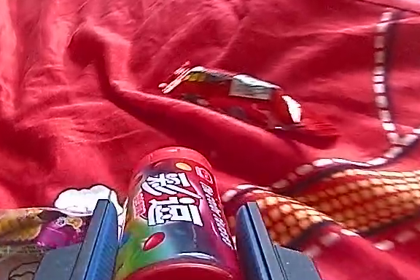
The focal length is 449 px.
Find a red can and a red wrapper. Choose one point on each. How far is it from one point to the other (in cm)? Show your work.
Red can: at (173, 245), depth ≈ 9.9 cm
Red wrapper: at (239, 97), depth ≈ 23.1 cm
Gap across the image ≈ 4.9 cm
Depth gap = 23.1 − 9.9 = 13.2 cm
Straight-line distance = √(gap across the image² + depth gap²) = √(4.9² + 13.2²) = 14.1 cm
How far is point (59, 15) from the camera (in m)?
0.41
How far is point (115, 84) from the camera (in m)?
0.29
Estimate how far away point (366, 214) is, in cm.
16.2
